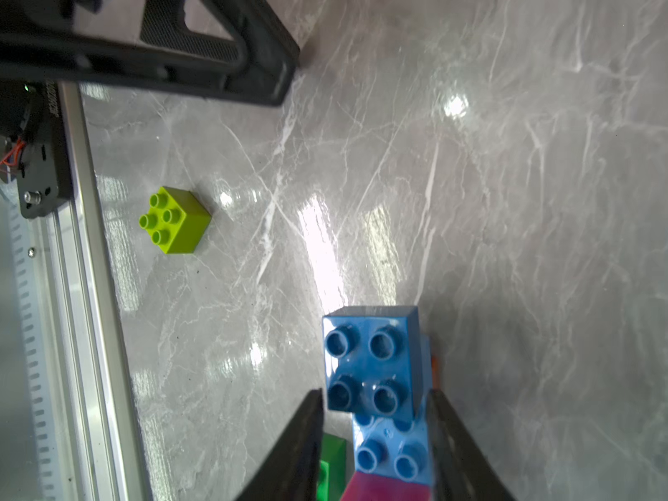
Q1. To point the jaws dead-on at the green brick at (176, 220), how much should they move horizontally and vertically in the gripper frame? Round it. Use a full sentence.
A1. The horizontal and vertical correction to target the green brick at (176, 220) is 0.13 meters to the left and 0.02 meters up.

Q2. I need the approach-axis distance from the fingertips to the green brick at (176, 220). Round it. Use a full sentence.
A2. The green brick at (176, 220) lies ahead of the gripper tips, along the gripper axis, by 0.11 meters.

Q3. How far vertically does the blue brick at (371, 336) sit from the gripper's forward line, in the gripper's own frame? Round it. Use a full sentence.
A3. In the tool frame, the blue brick at (371, 336)'s up/down displacement from the approach line is 0.02 meters up.

